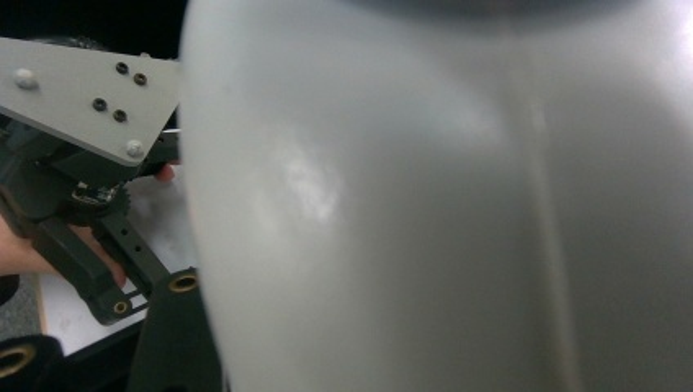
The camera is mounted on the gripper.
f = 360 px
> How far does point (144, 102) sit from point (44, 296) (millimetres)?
Approximately 160 mm.
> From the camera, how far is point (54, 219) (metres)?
Maybe 0.156 m.
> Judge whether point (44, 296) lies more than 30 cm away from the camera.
no
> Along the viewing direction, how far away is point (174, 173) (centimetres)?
It's roughly 26.4 cm from the lens.
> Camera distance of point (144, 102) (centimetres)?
That's 15.2 cm.
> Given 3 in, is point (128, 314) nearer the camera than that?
no
